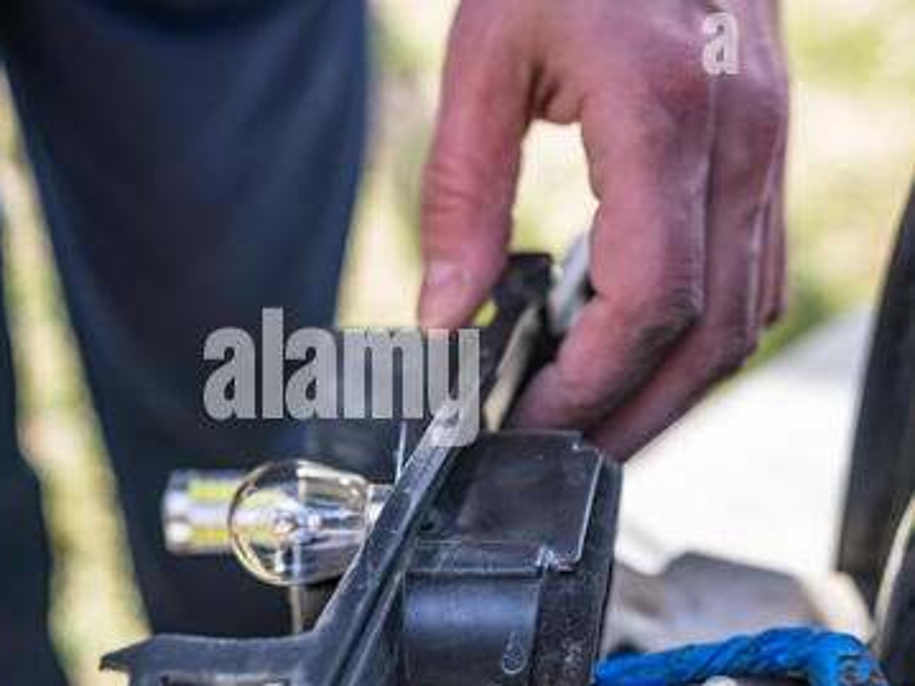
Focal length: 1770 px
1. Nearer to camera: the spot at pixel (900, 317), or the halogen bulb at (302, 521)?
The halogen bulb at (302, 521)
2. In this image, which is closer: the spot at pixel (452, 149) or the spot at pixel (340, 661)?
The spot at pixel (340, 661)
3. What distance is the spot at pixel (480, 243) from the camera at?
47.4 centimetres
